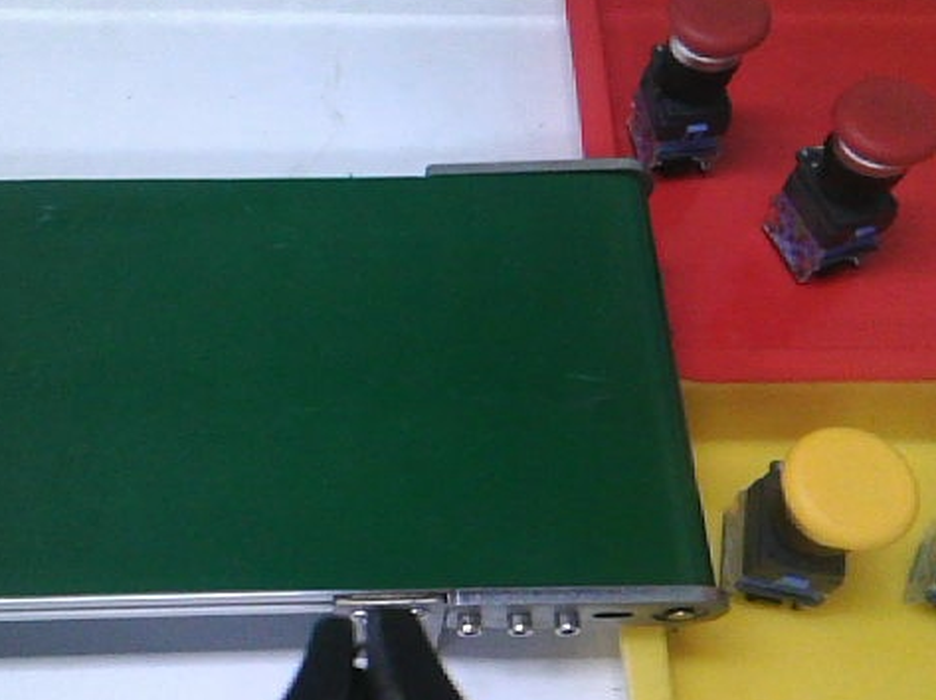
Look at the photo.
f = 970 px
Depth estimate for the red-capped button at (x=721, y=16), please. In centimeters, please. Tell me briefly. The red-capped button at (x=721, y=16) sits 36.4 cm from the camera.
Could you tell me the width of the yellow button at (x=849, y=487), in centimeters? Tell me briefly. The true width of the yellow button at (x=849, y=487) is 3.6 cm.
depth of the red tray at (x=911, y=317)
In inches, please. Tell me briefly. The red tray at (x=911, y=317) has a depth from the camera of 15.6 in.
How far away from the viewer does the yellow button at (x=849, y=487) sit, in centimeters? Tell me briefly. The z-distance from the camera to the yellow button at (x=849, y=487) is 28.3 cm.
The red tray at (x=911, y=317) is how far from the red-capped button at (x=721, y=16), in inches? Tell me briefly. Between the red-capped button at (x=721, y=16) and the red tray at (x=911, y=317), the distance is 5.6 in.
